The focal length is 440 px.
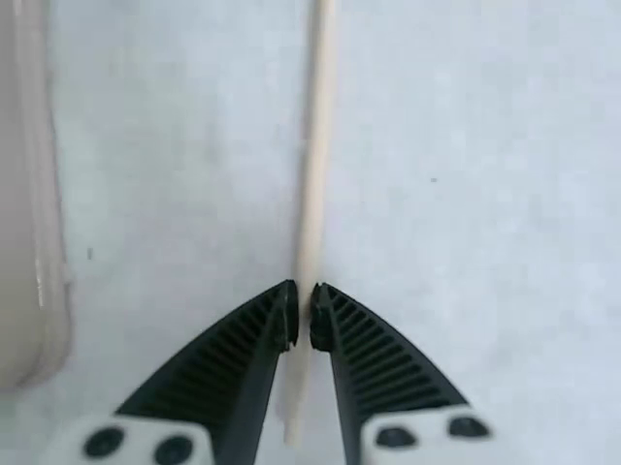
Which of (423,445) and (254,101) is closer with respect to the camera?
(423,445)

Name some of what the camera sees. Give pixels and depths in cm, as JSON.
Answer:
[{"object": "basket wall", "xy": [29, 243], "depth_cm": 15.7}, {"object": "single chopstick", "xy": [316, 145], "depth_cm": 14.3}]

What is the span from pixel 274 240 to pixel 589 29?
4.53 inches

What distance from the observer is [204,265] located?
6.05 inches

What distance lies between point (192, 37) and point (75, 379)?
133 millimetres

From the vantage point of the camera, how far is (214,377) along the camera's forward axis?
3.66 inches

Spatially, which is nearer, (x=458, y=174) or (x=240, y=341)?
(x=240, y=341)

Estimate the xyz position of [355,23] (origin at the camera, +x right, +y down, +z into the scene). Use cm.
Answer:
(1.6, -6.3, 13.7)

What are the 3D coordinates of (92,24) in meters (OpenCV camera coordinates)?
(-0.069, -0.066, 0.144)

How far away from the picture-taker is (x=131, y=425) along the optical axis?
0.078 metres

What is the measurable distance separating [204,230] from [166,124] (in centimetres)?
3.7

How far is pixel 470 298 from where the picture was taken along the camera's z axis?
0.149 meters

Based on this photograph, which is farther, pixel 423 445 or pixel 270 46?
pixel 270 46

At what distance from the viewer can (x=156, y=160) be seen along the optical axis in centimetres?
15.0

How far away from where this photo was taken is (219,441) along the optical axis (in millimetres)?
79

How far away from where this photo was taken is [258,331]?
110 millimetres

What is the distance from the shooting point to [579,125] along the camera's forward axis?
0.137 m

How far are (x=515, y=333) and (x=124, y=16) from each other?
0.543 ft
